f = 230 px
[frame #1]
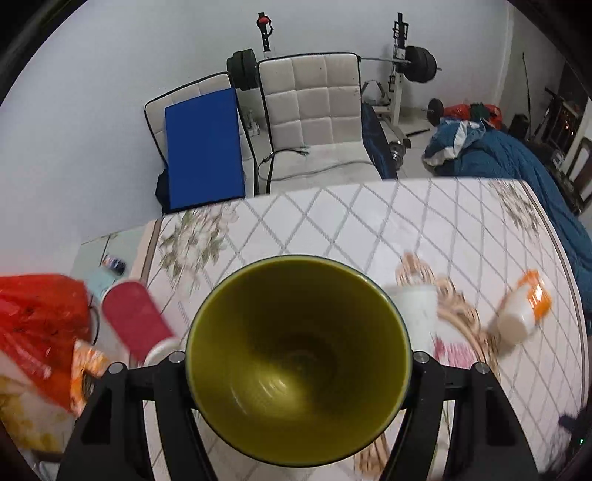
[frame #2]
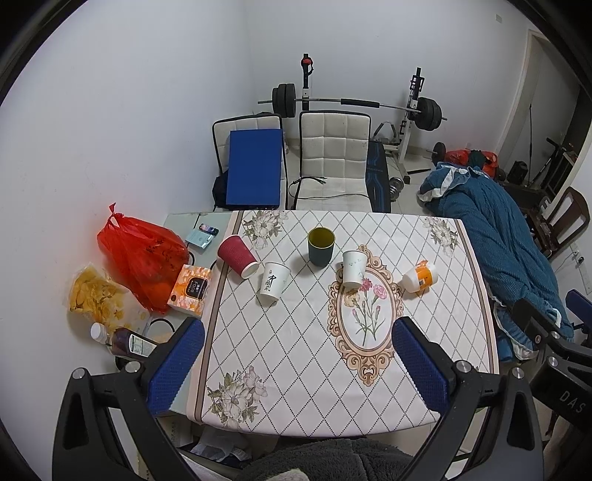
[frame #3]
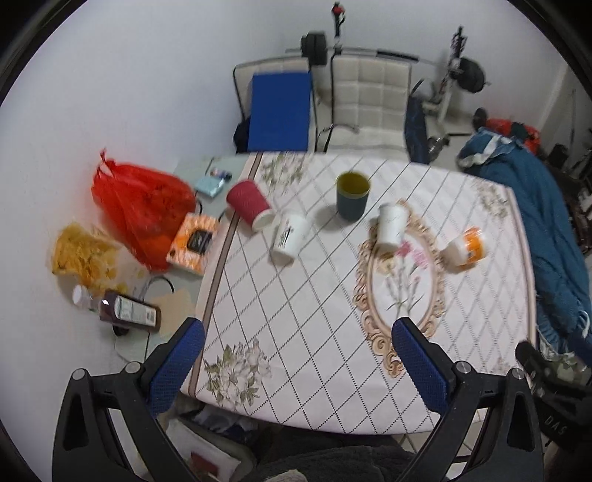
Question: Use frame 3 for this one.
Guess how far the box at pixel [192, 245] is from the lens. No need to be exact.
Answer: 489mm

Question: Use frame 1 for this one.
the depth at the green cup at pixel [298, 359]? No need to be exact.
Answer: 120mm

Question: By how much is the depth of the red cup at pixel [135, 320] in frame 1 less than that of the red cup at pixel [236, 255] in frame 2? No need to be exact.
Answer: 397mm

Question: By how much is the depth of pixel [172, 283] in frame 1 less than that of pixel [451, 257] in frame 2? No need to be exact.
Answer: 341mm

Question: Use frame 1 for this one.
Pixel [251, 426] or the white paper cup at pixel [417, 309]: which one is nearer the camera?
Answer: Pixel [251, 426]

